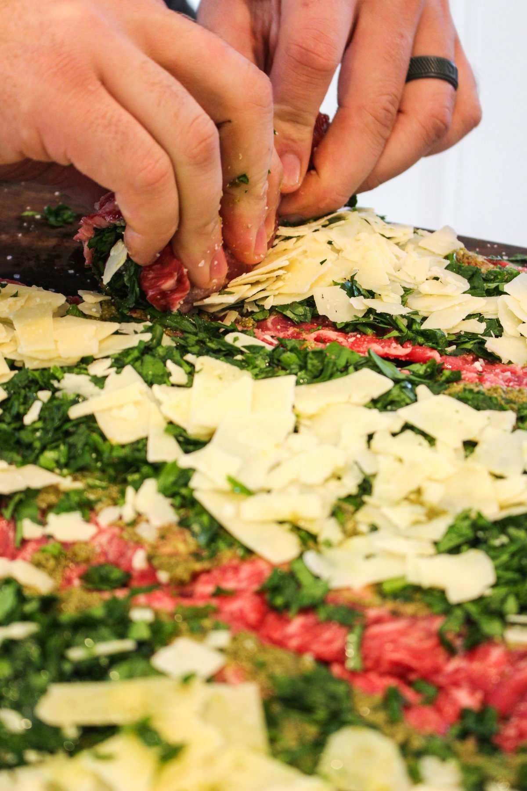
the shaved parmesan cheese near (252,531) depth value: 12.3 inches.
the black ring near (433,70) distance from the shaved parmesan cheese near (252,531): 11.6 inches.
point-to-point distance point (427,5)–the cheese flake near (187,659): 14.5 inches.
the black ring depth from viewpoint: 20.1 inches.
distance between point (390,5) and point (336,299): 6.2 inches.
